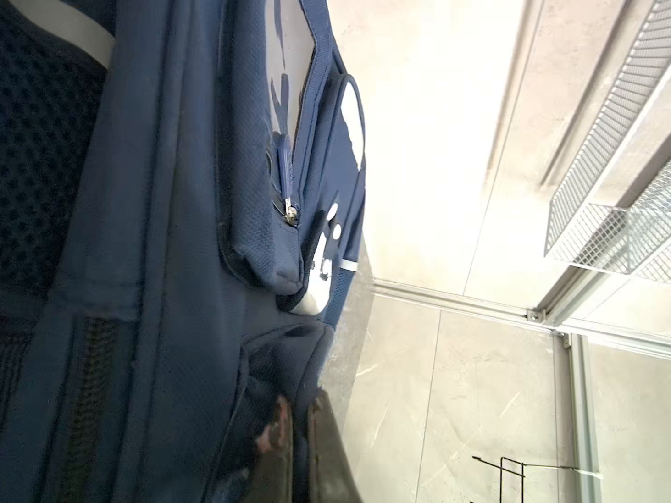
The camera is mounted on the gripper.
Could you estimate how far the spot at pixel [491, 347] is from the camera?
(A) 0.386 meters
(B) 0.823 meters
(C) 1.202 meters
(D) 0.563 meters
B
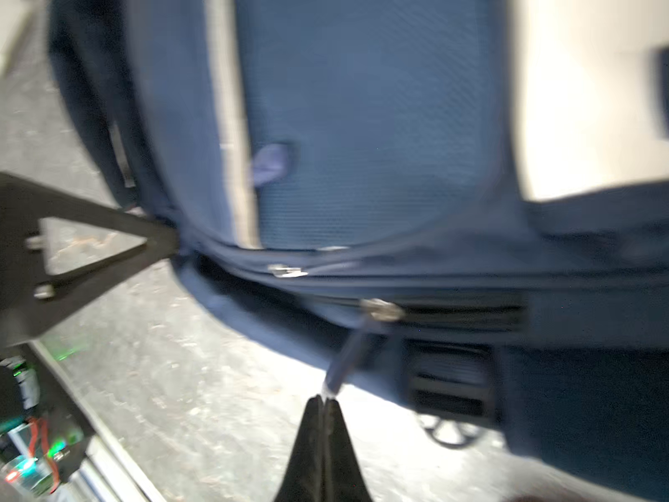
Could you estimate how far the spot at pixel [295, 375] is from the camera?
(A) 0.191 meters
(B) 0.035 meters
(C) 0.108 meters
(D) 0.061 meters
A
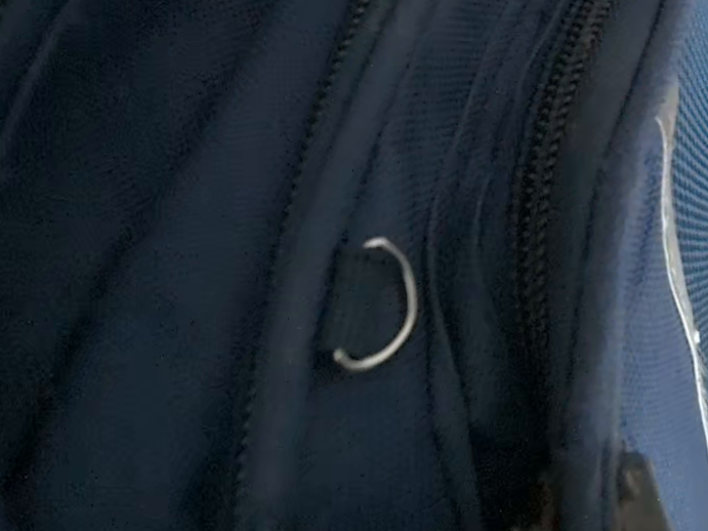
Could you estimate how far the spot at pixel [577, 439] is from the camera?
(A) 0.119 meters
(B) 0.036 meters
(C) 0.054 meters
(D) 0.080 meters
D
